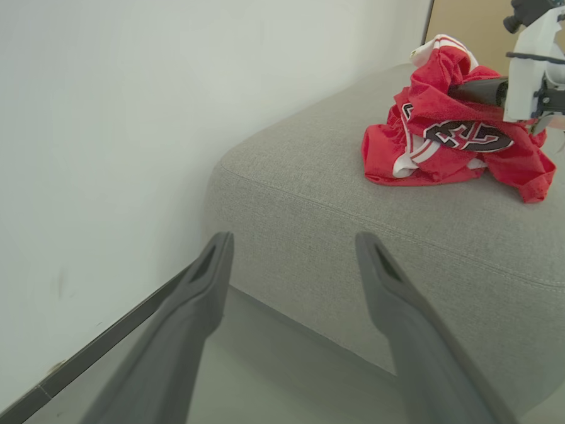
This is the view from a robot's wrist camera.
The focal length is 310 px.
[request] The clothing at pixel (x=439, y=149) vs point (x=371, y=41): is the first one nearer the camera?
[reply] yes
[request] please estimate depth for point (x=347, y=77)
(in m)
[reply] Looks like 0.944 m.
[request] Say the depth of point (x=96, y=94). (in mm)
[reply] I'd estimate 396 mm.
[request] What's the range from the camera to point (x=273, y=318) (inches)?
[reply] That's 24.5 in.
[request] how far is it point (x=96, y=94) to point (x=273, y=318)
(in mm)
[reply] Close to 479 mm.
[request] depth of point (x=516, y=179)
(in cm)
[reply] Looks like 33.1 cm.
